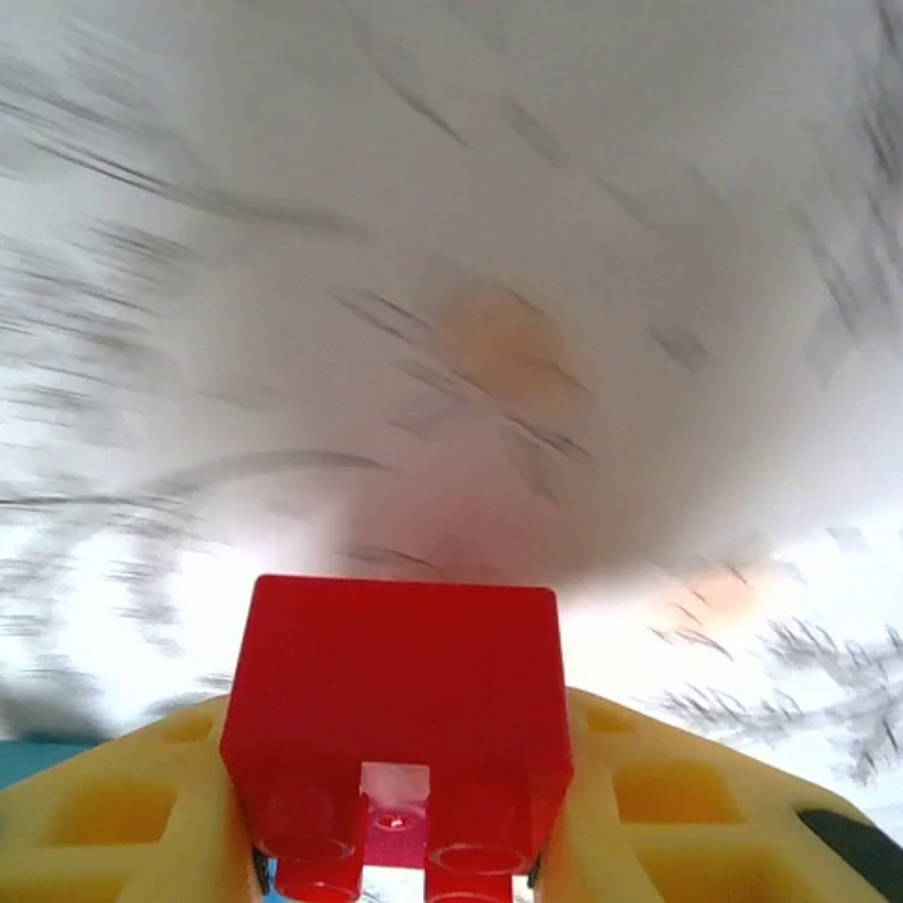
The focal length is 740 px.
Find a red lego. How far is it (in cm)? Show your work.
Position in the image: (380, 695)
Endpoints: (223, 736), (570, 750)
Size in pixels = √((570 - 223)² + (750 - 736)²) = 347 px
Physical size ≈ 3.4 cm
Distance from the camera = focal length × physical size / size in pixels = 740 × 3.4 / 347 = 7.3 cm
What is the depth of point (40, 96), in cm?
8.6
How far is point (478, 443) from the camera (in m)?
0.097
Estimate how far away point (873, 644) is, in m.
0.099
